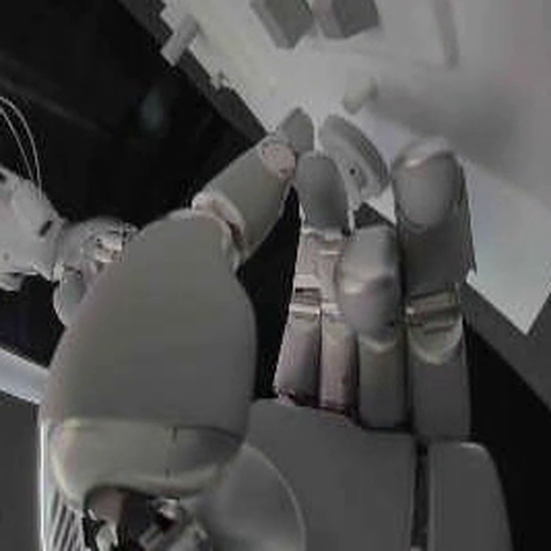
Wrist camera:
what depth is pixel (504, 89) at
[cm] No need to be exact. 6 centimeters
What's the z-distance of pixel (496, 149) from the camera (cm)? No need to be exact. 8 centimeters
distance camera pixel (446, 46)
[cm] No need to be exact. 6 centimeters
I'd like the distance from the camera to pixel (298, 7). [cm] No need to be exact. 9 centimeters
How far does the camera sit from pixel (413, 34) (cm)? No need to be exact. 7 centimeters
